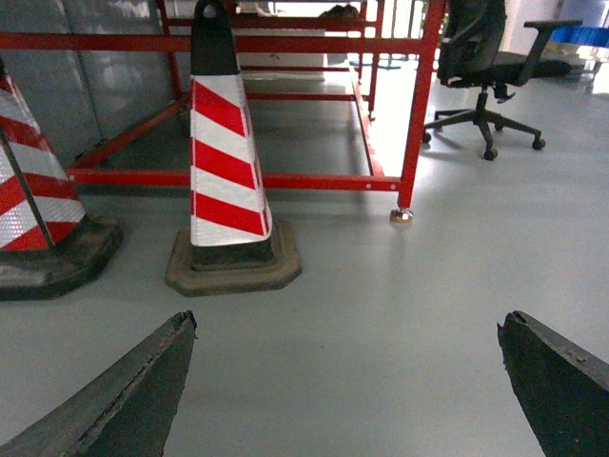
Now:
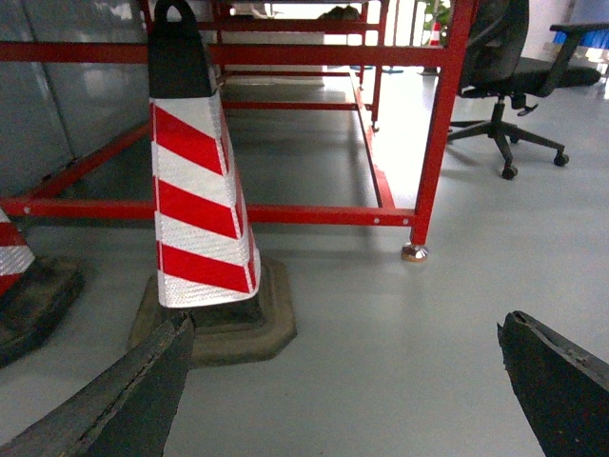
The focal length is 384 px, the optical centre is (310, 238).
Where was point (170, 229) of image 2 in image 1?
[203, 180]
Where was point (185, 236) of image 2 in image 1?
[214, 186]
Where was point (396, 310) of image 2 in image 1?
[383, 257]
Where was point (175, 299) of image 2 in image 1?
[205, 239]
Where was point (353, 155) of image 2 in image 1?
[351, 140]
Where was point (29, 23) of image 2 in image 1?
[68, 18]
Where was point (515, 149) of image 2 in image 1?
[498, 135]
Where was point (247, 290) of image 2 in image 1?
[262, 233]
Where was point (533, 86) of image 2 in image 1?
[510, 76]
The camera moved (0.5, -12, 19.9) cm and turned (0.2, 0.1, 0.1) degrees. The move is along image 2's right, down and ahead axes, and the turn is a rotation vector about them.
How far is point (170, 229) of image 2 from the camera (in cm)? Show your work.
In image 1: (203, 180)
Lens distortion: small
Corrected for the turn = (203, 180) rotated by (-0.2, -0.1, -0.1) degrees = (202, 182)
Parallax in y = 182 - 229 = -47 px
Pixels from centre = 182 - 238 = -56 px
Depth = (focal length · move down - pixels from centre · move ahead) / parallax = (384 · (-12) - (-56) · 19.9) / (-47) = (-4608 - (-1114.4)) / (-47) = -3493.6 / (-47) = 74.3 cm
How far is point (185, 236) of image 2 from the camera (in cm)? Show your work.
In image 1: (214, 186)
Lens distortion: small
Corrected for the turn = (214, 186) rotated by (-0.2, -0.1, -0.1) degrees = (213, 188)
Parallax in y = 188 - 236 = -48 px
Pixels from centre = 188 - 238 = -50 px
Depth = (focal length · move down - pixels from centre · move ahead) / parallax = (384 · (-12) - (-50) · 19.9) / (-48) = (-4608 - (-995)) / (-48) = -3613 / (-48) = 75.3 cm
